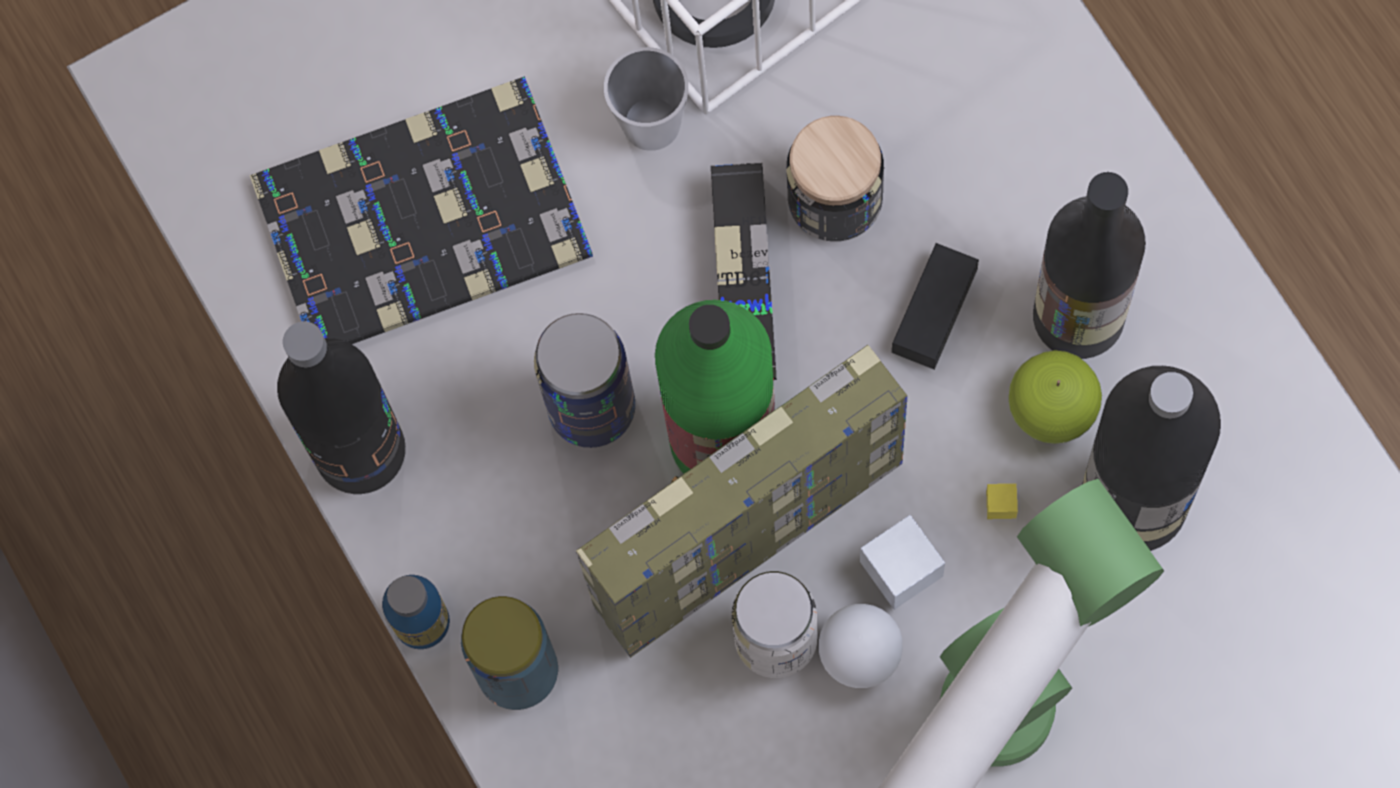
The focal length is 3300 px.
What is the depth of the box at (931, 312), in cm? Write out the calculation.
Actual size ≈ 10.0 cm
Endpoints: (911, 360), (958, 251)
Size in the image = √((958 − 911)² + (360 − 251)²) = 119 px
Depth = focal length × actual size / size in the image = 3300 × 10.0 / 119 = 277.3 cm
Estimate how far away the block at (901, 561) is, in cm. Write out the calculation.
Actual size ≈ 5.5 cm
Endpoints: (882, 533), (921, 590)
Size in the image = √((921 − 882)² + (590 − 533)²) = 69 px
Depth = focal length × actual size / size in the image = 3300 × 5.5 / 69 = 263.0 cm
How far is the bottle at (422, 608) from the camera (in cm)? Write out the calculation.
Actual size ≈ 4.4 cm
Endpoints: (391, 625), (441, 598)
Size in the image = √((441 − 391)² + (625 − 598)²) = 57 px
Depth = focal length × actual size / size in the image = 3300 × 4.4 / 57 = 254.7 cm
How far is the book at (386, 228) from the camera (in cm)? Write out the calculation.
Actual size ≈ 24.4 cm
Endpoints: (282, 266), (558, 166)
Size in the image = √((558 − 282)² + (266 − 166)²) = 294 px
Depth = focal length × actual size / size in the image = 3300 × 24.4 / 294 = 273.9 cm
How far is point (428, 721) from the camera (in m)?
3.360
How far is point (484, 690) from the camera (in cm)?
259.8
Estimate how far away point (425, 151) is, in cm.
276.3
